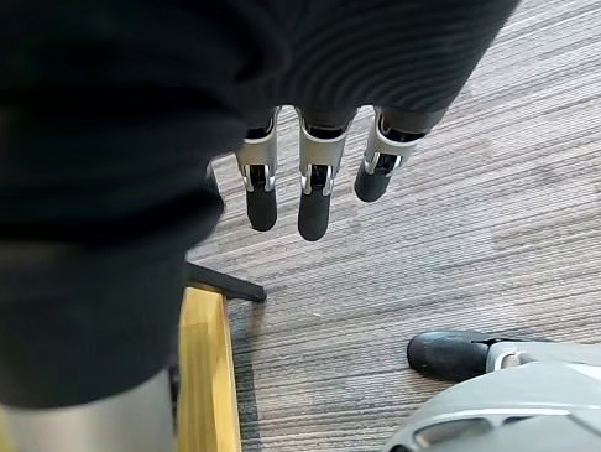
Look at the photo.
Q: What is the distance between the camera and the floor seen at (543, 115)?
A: In camera coordinates, the floor seen at (543, 115) has a depth of 53 cm.
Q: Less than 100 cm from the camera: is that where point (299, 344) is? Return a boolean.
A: True
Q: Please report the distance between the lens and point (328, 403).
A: The z-distance from the camera to point (328, 403) is 53 cm.
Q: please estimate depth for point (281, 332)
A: The scene depth at point (281, 332) is 58 cm.
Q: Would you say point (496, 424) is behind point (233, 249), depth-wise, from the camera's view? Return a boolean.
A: False
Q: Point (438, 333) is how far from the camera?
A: The image puts point (438, 333) at a depth of 50 cm.
